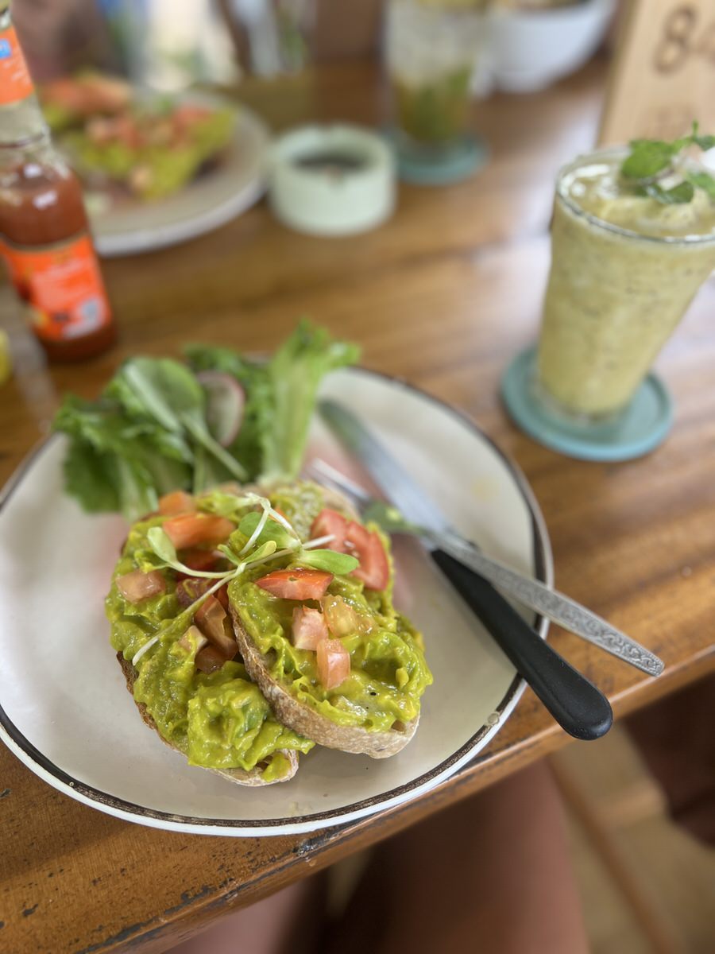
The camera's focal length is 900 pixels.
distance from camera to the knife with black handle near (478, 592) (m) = 0.42
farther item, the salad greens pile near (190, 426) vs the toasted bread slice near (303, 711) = salad greens pile
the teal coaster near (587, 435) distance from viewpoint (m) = 0.52
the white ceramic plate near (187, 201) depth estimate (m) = 0.68
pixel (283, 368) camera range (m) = 0.52
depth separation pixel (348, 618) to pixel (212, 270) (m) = 0.28
